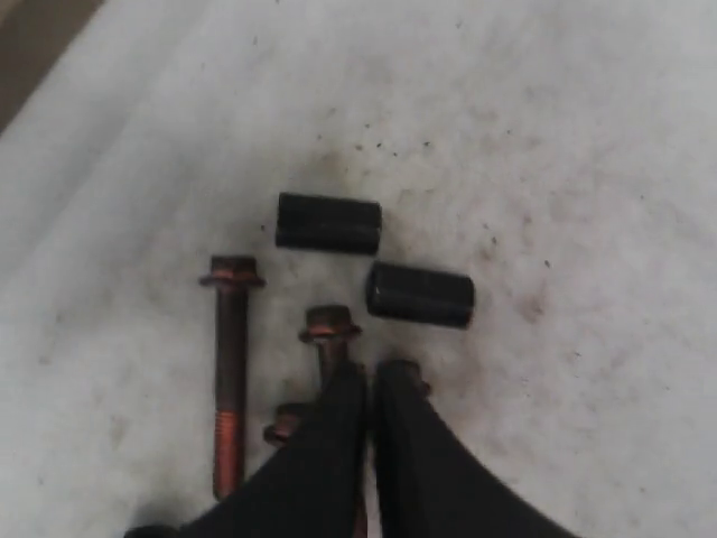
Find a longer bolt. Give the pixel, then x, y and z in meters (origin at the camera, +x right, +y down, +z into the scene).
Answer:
(230, 371), at (-0.041, 0.040, 0.173)

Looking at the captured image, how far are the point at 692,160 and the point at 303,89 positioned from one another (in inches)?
5.99

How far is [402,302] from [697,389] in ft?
0.397

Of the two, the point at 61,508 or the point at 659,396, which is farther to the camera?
the point at 659,396

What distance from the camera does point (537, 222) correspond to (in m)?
0.204

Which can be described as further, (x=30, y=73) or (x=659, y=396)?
(x=659, y=396)

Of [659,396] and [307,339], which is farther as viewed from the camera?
[659,396]

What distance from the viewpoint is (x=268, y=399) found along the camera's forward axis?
0.183 m

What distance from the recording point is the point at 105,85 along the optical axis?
0.185 meters

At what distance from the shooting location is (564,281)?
204mm

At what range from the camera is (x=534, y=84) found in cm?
20.9

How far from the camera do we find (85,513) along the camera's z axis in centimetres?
17.1

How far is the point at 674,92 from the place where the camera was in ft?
0.715

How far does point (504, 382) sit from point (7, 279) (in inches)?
6.58

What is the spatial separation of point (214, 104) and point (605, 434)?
181 mm

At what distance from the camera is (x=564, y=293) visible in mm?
203

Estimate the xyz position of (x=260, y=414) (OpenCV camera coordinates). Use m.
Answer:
(-0.033, 0.056, 0.182)

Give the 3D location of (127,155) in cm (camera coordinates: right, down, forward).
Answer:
(-7.7, -3.0, 18.4)
